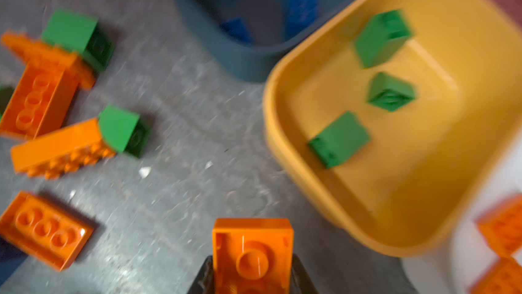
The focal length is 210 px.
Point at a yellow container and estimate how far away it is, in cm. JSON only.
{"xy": [396, 196], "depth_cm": 20.2}
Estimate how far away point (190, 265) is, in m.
0.182
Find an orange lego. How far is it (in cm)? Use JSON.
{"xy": [33, 225], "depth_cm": 16.8}
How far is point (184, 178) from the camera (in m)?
0.197
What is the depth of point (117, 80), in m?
0.212
